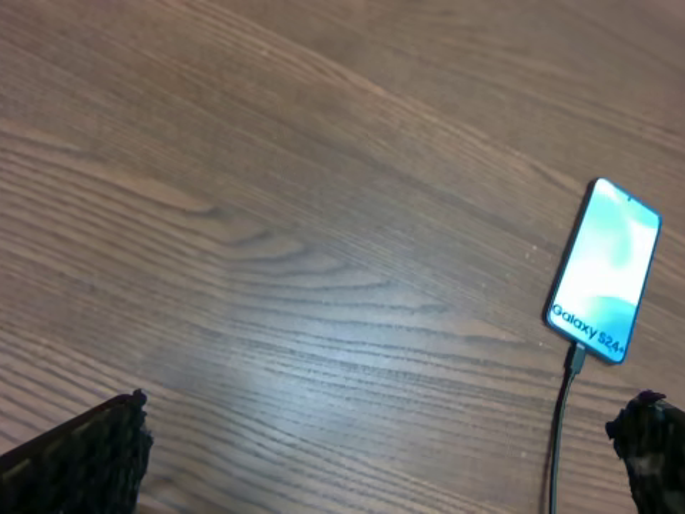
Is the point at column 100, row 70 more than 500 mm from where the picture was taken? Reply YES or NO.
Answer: NO
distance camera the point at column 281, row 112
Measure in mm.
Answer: 366 mm
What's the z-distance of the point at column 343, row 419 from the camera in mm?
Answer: 307 mm
